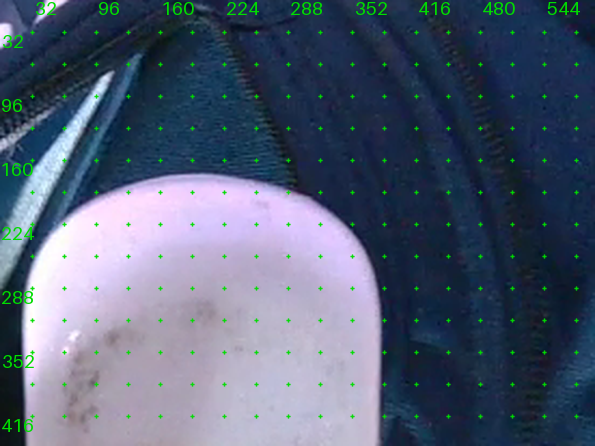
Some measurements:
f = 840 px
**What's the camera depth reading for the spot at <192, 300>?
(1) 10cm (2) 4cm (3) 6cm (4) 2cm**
(3) 6cm

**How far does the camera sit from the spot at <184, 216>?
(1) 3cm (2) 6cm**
(2) 6cm

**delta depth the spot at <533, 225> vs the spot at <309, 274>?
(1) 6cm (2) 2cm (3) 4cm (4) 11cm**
(4) 11cm

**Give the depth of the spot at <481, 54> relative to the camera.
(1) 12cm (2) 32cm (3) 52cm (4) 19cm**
(4) 19cm

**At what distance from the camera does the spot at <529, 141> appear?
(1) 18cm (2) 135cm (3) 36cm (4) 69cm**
(1) 18cm

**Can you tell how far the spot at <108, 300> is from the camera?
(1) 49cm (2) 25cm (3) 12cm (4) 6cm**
(4) 6cm

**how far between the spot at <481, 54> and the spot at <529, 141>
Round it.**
2cm

